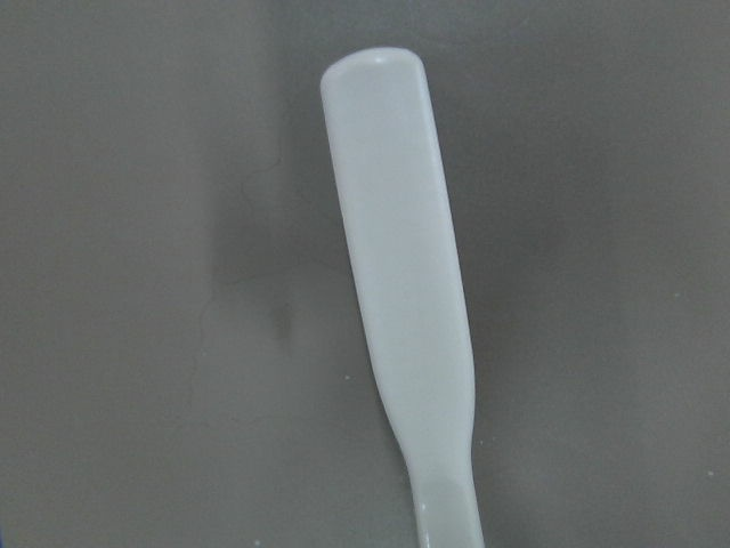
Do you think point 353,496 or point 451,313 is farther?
point 353,496

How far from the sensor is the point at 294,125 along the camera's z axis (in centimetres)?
24.5

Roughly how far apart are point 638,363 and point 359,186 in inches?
6.12

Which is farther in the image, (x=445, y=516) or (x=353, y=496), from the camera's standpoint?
(x=353, y=496)

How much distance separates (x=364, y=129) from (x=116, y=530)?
0.798 ft

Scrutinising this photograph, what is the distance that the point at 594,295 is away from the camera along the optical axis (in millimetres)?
241

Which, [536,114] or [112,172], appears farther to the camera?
[112,172]

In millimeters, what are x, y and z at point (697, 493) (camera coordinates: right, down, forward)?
(155, 104, 246)

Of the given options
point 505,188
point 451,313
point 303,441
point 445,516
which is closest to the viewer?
point 451,313

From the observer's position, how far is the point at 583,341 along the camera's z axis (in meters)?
0.24

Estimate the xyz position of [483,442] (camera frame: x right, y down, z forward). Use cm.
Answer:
(5.6, 8.1, 25.3)

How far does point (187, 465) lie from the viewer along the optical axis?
10.55 inches

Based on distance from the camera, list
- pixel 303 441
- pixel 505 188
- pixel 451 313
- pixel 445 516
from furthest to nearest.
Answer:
pixel 303 441 → pixel 505 188 → pixel 445 516 → pixel 451 313

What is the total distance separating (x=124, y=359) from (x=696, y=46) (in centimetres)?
30.1

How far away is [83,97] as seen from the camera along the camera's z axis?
25.3 cm

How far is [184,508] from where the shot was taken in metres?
0.27

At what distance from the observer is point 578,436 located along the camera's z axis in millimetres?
248

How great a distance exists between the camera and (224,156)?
9.82 inches

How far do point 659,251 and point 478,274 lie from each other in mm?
81

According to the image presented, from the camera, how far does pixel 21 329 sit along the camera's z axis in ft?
0.88

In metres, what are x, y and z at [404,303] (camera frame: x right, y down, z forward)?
(0.014, 0.011, 0.197)

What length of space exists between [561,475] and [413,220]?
150 millimetres

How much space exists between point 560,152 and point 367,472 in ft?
0.58
